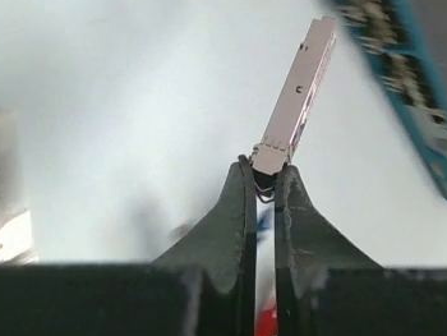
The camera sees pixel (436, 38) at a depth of 270mm.
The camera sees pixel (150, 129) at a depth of 203mm.
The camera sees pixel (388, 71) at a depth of 300mm.
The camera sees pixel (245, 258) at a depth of 86mm.
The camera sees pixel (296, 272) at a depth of 75mm.
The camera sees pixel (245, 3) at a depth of 223mm.
